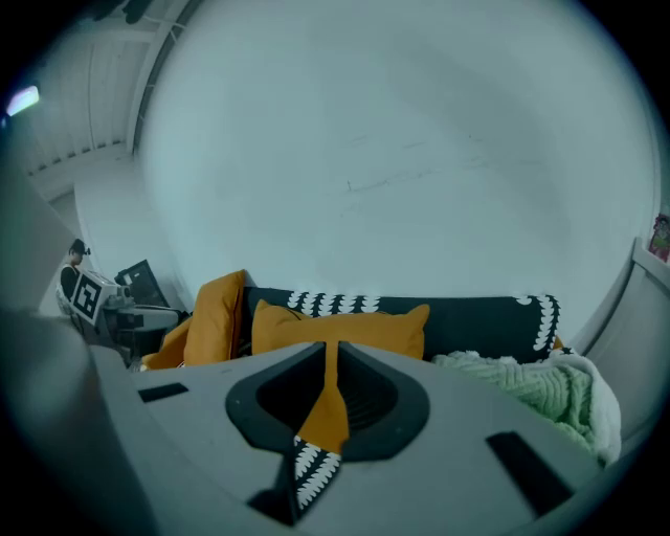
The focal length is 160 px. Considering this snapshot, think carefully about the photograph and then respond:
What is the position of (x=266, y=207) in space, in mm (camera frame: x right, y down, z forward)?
(-218, -185, 463)

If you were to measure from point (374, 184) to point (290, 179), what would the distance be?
0.225 metres

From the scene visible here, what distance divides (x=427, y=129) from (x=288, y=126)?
328 mm

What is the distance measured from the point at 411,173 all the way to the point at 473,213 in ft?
0.484

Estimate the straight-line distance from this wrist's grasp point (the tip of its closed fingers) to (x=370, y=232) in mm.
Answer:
301

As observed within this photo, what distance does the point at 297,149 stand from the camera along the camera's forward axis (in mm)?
341

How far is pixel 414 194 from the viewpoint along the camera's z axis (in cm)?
28.6

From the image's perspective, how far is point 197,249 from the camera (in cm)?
87.5

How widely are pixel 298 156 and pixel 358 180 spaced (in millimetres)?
171

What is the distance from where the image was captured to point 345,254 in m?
0.415

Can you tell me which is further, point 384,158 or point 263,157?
point 263,157

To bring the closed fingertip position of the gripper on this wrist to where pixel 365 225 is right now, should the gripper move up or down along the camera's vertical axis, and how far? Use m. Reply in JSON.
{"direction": "up", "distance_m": 0.148}

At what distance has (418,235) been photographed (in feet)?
1.039

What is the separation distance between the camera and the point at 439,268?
1.067 ft

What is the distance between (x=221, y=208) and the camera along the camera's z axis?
1.873 feet

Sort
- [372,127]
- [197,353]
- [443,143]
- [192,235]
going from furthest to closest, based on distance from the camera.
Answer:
[192,235]
[197,353]
[372,127]
[443,143]

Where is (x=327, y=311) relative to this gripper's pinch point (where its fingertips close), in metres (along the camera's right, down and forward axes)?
(-0.017, 0.077, 0.339)

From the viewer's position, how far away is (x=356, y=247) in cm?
39.3

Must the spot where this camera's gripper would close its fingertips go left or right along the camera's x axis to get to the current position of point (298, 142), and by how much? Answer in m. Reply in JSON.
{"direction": "left", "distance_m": 0.084}

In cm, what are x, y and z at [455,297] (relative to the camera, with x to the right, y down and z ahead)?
(29.3, 7.7, 32.9)

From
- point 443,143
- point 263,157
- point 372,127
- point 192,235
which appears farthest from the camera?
point 192,235

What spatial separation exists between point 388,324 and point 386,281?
0.468 feet

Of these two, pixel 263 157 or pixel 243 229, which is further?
pixel 243 229

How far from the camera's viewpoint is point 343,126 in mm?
278

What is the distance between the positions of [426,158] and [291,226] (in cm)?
37.9

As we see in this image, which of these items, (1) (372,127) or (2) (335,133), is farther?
(2) (335,133)

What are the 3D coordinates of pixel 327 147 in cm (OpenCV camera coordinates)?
(-1.9, -27.3, 31.3)
